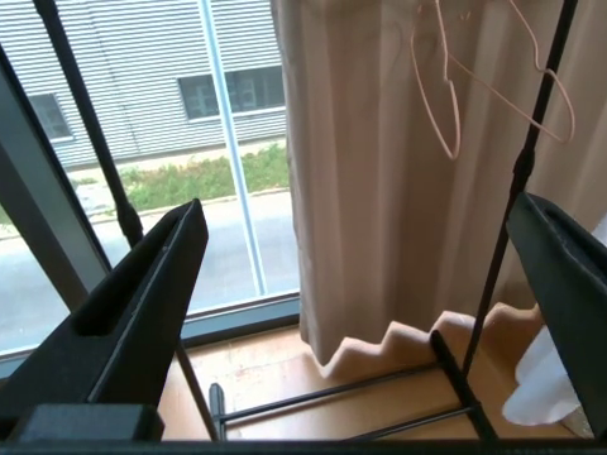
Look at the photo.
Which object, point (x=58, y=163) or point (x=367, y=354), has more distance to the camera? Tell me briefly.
Of point (x=58, y=163) and point (x=367, y=354), the one sitting further away is point (x=367, y=354).
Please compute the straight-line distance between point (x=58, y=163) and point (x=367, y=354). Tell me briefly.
Measured in 3D, the distance from point (x=58, y=163) to point (x=367, y=354) is 1.093 meters.
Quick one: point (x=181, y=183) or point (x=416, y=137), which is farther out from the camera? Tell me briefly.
Of point (x=416, y=137) and point (x=181, y=183), the one with the larger depth is point (x=181, y=183).
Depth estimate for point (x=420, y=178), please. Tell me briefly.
Point (x=420, y=178) is at a depth of 1.049 meters.
